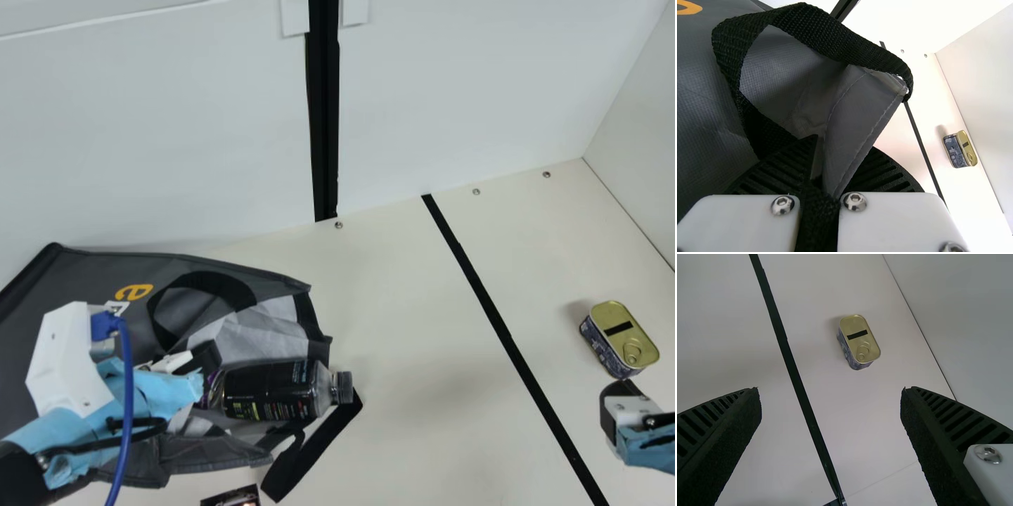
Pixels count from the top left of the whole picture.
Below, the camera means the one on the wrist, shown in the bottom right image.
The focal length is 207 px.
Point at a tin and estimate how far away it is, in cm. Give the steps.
Location: (858, 340)
Opposite edges: (844, 317), (869, 365)
Apparent size = sqrt((869 - 844)^2 + (365 - 317)^2) = 54 px
Physical size ≈ 10.5 cm
Depth = focal length * physical size / apparent size = 207 * 10.5 / 54 = 40.2 cm
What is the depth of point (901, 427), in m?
0.41
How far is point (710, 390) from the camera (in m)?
0.35
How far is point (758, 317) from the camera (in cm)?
41.1
